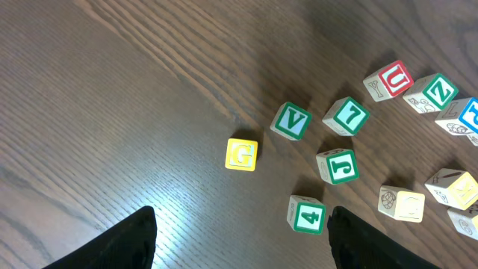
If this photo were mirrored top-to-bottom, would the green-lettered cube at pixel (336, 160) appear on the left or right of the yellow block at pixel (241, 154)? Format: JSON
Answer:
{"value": "right"}
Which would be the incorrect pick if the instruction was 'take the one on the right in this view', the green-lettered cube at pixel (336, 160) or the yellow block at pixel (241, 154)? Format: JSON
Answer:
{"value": "the yellow block"}
